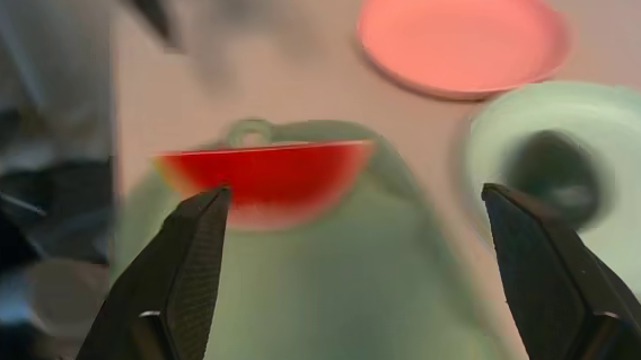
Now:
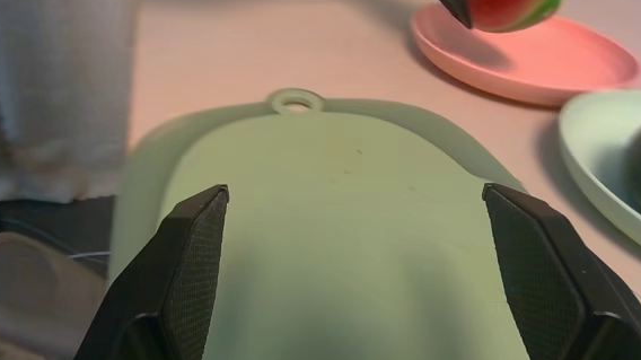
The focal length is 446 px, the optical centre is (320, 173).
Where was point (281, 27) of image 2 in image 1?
[241, 36]
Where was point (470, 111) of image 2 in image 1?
[401, 116]
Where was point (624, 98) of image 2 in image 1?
[537, 93]
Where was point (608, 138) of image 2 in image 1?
[516, 136]
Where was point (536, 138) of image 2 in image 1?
[454, 140]
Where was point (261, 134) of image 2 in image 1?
hidden
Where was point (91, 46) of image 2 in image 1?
[93, 15]
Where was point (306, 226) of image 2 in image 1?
[250, 256]
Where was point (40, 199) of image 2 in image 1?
[80, 159]
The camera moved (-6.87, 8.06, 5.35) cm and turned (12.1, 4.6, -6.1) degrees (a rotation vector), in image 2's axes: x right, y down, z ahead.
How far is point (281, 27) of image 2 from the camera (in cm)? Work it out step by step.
Same point in image 1: (241, 36)
Lens distortion: small
With the camera's turn undone = (241, 36) rotated by (-12.1, -4.6, 6.1) degrees = (217, 124)
Disparity in y = 124 - 27 = 97 px
Pixels from centre = 124 - 173 = -49 px
Depth = (focal length × move down - pixels from centre × move ahead) / disparity = (446 × 8.06 - (-49) × 5.35) / 97 = (3594.76 - (-262.15)) / 97 = 3856.91 / 97 = 39.8 cm
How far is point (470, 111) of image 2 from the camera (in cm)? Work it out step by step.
Same point in image 1: (401, 116)
Lens distortion: small
With the camera's turn undone = (401, 116) rotated by (-12.1, -4.6, 6.1) degrees = (365, 217)
Disparity in y = 217 - 111 = 106 px
Pixels from centre = 217 - 173 = 44 px
Depth = (focal length × move down - pixels from centre × move ahead) / disparity = (446 × 8.06 - 44 × 5.35) / 106 = (3594.76 - 235.4) / 106 = 3359.36 / 106 = 31.7 cm
